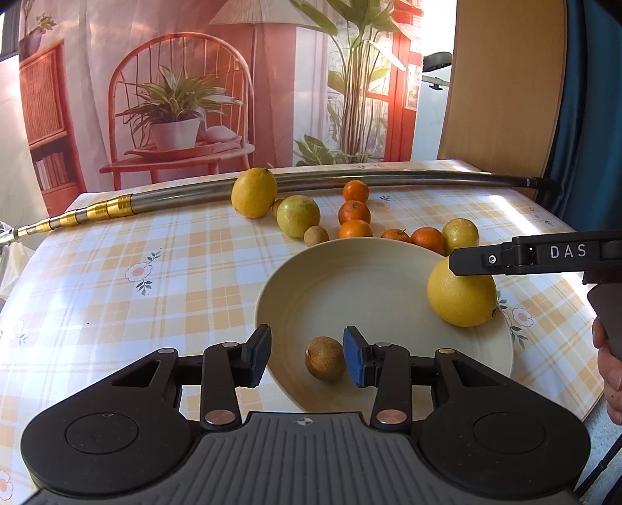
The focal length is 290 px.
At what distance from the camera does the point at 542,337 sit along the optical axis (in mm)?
206

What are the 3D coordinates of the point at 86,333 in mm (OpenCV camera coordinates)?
(-193, 63, 198)

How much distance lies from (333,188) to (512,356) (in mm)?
343

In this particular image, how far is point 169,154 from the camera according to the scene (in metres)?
0.716

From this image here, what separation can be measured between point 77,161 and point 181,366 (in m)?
0.894

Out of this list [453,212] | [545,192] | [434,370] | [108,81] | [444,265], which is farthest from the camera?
[545,192]

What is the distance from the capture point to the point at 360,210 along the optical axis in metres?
0.323

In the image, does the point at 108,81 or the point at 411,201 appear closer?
the point at 411,201

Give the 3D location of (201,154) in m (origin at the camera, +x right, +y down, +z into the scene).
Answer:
(-0.291, -0.303, 0.740)

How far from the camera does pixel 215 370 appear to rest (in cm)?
8.2

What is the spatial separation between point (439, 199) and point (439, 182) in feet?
0.208

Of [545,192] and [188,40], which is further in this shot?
[545,192]

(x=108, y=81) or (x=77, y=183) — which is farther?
(x=77, y=183)

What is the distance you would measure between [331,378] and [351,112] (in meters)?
0.780

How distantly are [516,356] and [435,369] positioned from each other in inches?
7.10

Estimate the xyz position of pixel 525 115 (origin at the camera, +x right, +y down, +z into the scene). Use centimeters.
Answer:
(56.6, -37.9, 51.3)

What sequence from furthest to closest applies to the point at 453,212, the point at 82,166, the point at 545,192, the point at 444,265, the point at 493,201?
the point at 82,166
the point at 545,192
the point at 493,201
the point at 453,212
the point at 444,265

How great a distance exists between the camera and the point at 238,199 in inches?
12.93

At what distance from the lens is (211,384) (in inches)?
2.91

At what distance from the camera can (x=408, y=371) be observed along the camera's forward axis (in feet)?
0.263

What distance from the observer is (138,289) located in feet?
0.814

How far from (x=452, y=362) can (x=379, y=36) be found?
871 mm

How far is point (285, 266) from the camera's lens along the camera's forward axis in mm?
239
